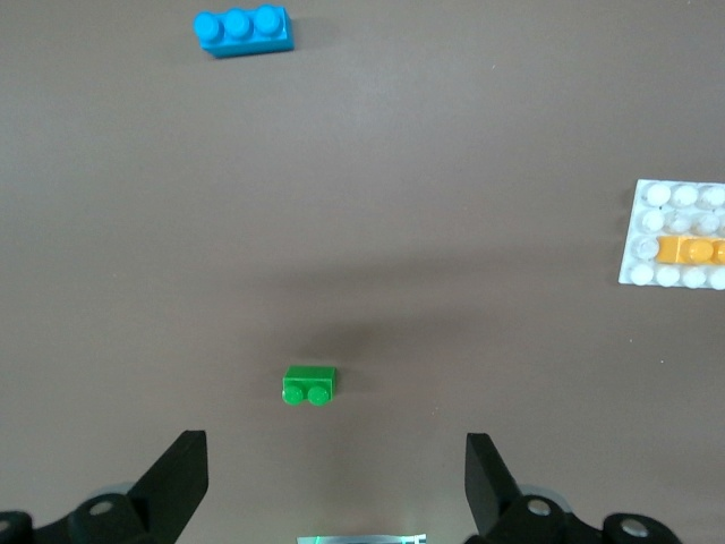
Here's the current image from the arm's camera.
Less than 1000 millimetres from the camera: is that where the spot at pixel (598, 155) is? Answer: Yep
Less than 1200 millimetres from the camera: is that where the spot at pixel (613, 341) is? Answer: Yep
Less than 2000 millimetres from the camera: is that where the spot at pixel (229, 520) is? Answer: Yep
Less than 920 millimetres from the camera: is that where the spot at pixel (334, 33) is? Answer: Yep
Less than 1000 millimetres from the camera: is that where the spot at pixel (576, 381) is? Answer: Yep
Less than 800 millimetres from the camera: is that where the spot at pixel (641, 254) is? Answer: Yep
